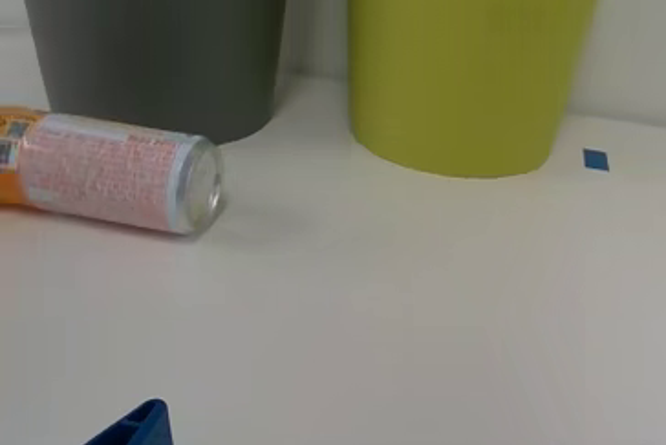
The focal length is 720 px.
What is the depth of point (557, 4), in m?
0.451
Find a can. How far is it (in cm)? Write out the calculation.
Location: (90, 169)
Edge pixels: (100, 219), (115, 123)
Apparent span = sqrt((115 - 100)^2 + (219 - 123)^2) = 97 px
Physical span ≈ 5.0 cm
Depth = focal length * physical span / apparent span = 720 * 5.0 / 97 = 37.1 cm
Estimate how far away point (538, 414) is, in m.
0.299
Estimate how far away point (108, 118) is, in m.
0.470
